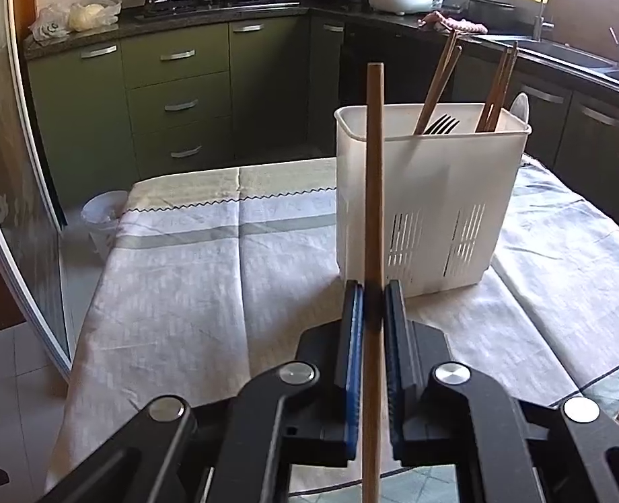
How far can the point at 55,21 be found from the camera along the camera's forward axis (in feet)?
4.267

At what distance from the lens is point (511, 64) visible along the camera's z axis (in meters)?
0.280

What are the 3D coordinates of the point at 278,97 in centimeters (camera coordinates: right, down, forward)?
(-15.9, -71.0, 183.3)

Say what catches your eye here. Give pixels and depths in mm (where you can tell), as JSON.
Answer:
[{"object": "upright wooden chopstick", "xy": [374, 182]}, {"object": "cloth-covered table", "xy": [211, 277], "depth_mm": 381}, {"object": "fork", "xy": [441, 124]}, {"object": "white utensil holder", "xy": [429, 210], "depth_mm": 291}, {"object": "small bin", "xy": [103, 216], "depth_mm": 1472}]

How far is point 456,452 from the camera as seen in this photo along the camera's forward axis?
0.069 metres

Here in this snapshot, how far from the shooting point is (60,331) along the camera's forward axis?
1.057 metres

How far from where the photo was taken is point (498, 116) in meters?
0.291

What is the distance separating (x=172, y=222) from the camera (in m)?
0.450

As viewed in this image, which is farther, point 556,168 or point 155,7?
point 155,7

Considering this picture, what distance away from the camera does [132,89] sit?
1468 mm

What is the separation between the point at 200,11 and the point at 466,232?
165.6cm

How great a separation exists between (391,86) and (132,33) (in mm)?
1028

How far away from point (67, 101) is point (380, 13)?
4.266 feet

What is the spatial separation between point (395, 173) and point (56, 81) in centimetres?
156.2

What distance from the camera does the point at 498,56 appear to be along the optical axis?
94.4 centimetres

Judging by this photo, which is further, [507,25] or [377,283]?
[507,25]

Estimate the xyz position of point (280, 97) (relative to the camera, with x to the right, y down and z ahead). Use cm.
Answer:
(-15.0, -71.3, 184.0)

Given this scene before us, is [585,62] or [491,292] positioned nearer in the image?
[491,292]
